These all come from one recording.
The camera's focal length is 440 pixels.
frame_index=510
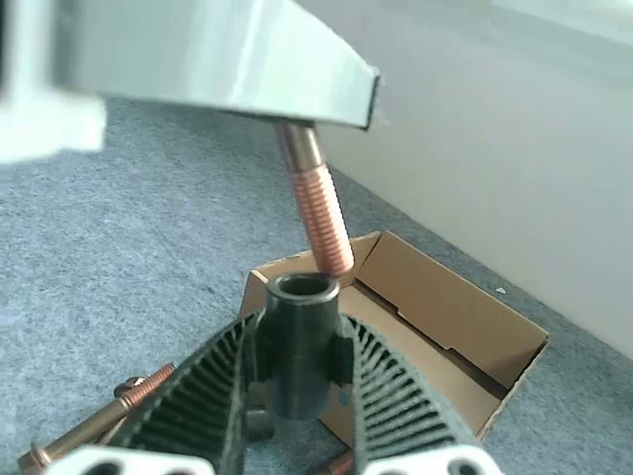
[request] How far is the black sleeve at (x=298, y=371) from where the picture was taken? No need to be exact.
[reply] 11 cm
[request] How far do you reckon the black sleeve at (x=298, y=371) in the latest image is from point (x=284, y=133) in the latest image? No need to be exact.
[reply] 6 cm
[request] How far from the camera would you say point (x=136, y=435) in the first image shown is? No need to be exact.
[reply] 8 cm
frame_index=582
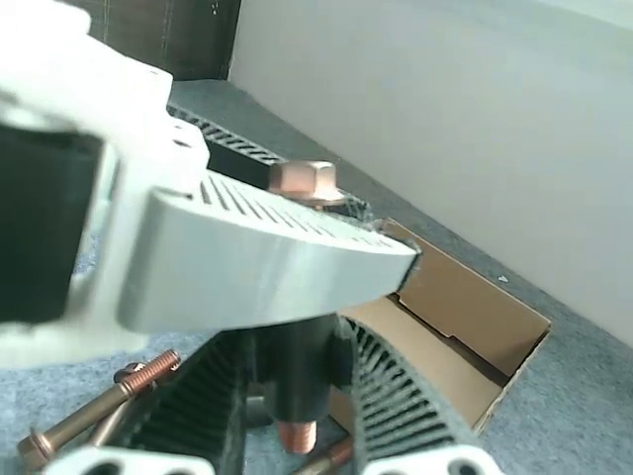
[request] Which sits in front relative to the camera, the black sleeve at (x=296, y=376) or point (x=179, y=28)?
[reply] the black sleeve at (x=296, y=376)
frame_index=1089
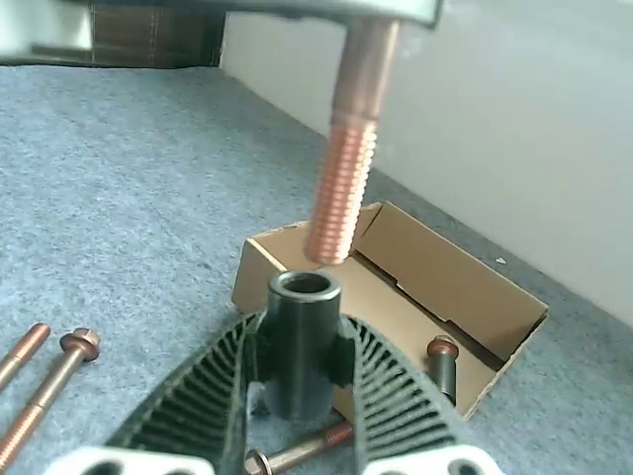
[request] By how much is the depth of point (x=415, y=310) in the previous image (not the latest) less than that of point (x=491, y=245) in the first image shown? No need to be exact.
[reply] 14 cm
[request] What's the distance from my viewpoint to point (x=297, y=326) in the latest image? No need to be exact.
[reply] 10 cm
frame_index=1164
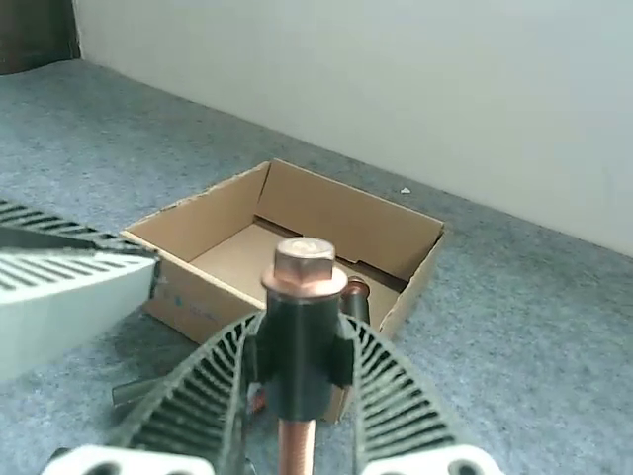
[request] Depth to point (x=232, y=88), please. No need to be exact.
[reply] 56 cm
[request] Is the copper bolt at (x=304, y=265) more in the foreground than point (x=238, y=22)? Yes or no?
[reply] yes
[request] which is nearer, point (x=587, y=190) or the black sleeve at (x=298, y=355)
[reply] the black sleeve at (x=298, y=355)
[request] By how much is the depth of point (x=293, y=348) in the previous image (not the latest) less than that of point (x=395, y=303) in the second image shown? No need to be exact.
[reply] 26 cm
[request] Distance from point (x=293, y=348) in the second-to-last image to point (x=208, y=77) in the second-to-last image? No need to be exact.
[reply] 68 cm
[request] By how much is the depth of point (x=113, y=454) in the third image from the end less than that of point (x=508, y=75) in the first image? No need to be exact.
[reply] 37 cm
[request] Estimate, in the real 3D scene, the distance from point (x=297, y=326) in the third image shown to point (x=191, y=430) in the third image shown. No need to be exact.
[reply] 3 cm
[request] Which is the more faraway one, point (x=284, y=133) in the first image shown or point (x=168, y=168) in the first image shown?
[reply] point (x=168, y=168) in the first image shown
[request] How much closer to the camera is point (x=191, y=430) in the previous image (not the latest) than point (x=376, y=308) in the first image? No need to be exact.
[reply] 29 cm
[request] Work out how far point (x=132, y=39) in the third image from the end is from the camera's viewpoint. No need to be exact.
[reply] 62 cm
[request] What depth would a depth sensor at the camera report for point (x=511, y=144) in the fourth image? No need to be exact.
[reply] 42 cm
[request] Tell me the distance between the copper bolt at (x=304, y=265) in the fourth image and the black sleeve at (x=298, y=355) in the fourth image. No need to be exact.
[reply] 2 cm
